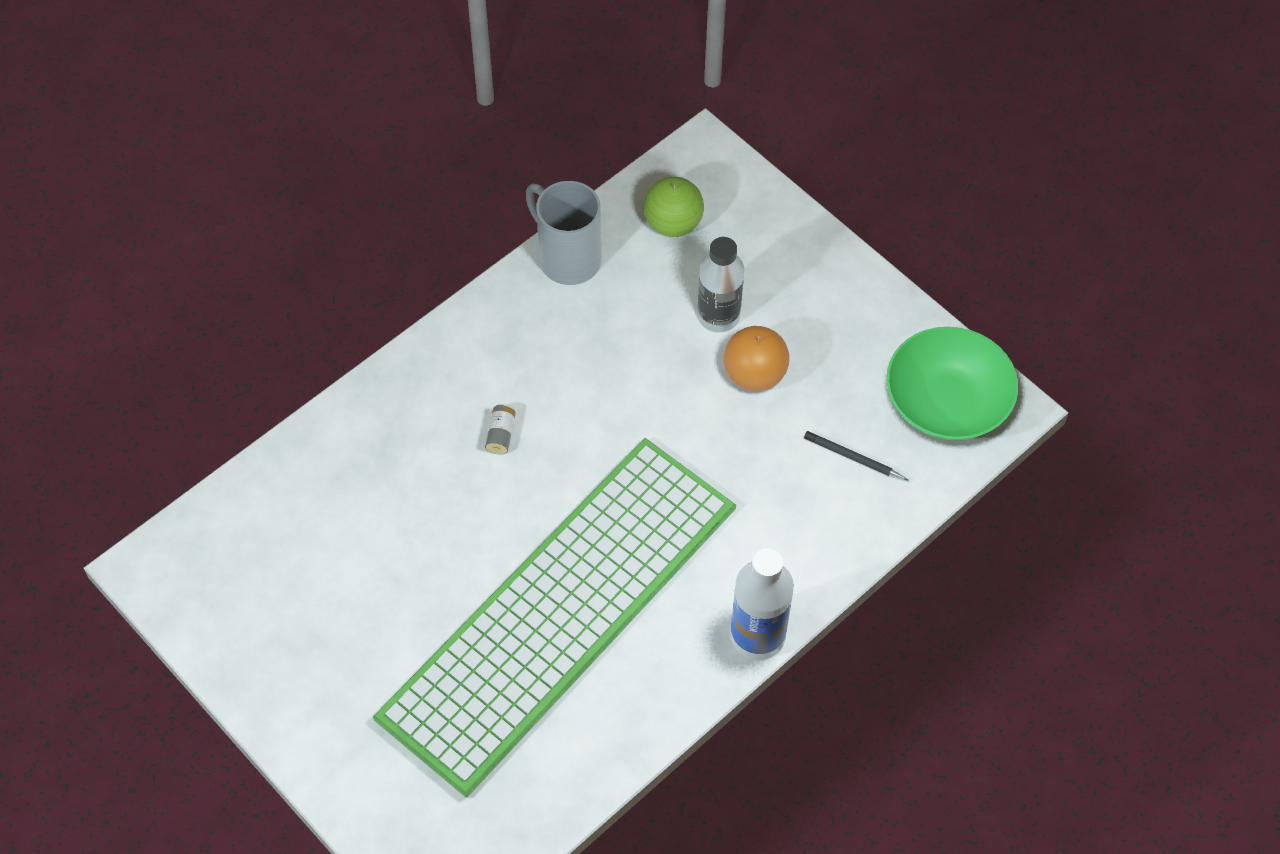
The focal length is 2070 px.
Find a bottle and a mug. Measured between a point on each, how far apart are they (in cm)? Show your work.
Bottle: pixel (761, 606), depth ~ 206.7 cm
Mug: pixel (567, 230), depth ~ 243.3 cm
Gap in the image plane ~ 45.9 cm
Depth gap = 243.3 - 206.7 = 36.6 cm
Total distance = sqrt(gap in the image plane**2 + depth gap**2) = sqrt(45.9**2 + 36.6**2) = 58.7 cm
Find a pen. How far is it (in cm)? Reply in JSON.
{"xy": [852, 455], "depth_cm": 228.7}
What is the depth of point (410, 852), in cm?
206.7
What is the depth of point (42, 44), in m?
3.493
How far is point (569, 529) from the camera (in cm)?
223.3
